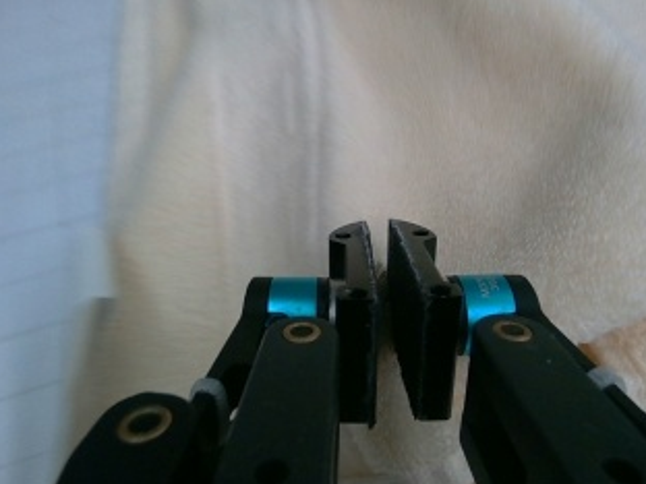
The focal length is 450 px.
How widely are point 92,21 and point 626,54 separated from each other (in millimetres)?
256

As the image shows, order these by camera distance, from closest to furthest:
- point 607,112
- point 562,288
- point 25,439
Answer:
point 25,439 < point 562,288 < point 607,112

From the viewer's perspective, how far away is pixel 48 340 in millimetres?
145

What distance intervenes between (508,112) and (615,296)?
8.6 cm

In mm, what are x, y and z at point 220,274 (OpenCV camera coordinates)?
(-35, 11, 155)

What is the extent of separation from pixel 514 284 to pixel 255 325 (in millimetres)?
49

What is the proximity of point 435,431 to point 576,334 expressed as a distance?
0.212ft

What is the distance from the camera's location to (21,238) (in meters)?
0.16

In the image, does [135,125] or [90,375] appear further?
[135,125]

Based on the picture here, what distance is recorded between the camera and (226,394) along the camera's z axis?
0.229 ft

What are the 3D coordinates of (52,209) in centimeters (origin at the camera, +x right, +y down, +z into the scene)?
(-10.1, -1.2, 16.9)

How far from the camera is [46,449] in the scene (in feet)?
0.42

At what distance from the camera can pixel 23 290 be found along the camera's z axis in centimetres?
15.3

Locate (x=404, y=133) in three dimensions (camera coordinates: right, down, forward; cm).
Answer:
(3.4, -4.5, 18.5)

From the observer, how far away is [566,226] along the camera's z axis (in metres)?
0.16

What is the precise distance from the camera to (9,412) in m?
0.13

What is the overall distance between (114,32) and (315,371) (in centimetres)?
22.1

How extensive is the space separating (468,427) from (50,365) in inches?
5.05

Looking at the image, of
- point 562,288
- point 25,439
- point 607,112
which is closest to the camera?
point 25,439

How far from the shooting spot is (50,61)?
8.18 inches

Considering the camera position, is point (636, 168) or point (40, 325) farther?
point (636, 168)

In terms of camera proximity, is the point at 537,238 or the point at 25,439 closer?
the point at 25,439

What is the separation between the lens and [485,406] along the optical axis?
0.07 meters
